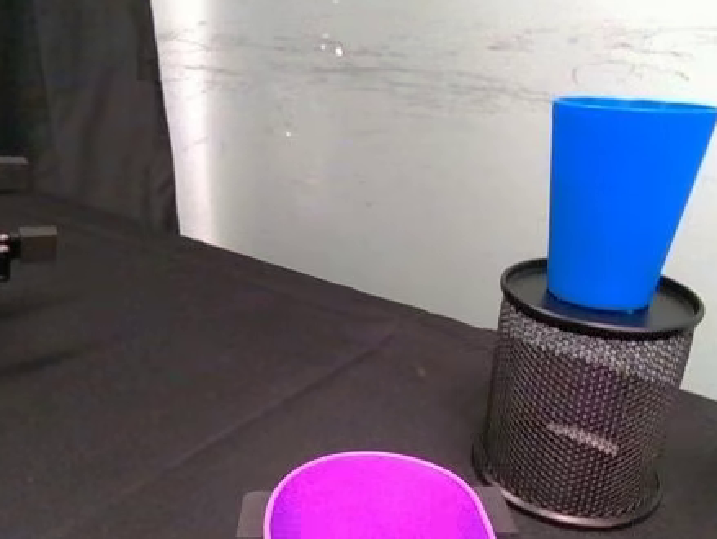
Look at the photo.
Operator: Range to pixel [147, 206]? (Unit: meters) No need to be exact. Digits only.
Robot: 0.96
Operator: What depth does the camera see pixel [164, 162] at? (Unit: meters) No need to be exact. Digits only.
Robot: 0.96
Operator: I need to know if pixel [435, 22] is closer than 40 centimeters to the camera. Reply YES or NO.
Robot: NO.
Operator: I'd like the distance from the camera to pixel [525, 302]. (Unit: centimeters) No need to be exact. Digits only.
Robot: 27
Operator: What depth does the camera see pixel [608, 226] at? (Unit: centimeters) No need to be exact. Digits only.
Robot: 26
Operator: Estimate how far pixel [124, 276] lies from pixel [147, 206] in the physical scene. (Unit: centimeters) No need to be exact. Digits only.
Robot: 44
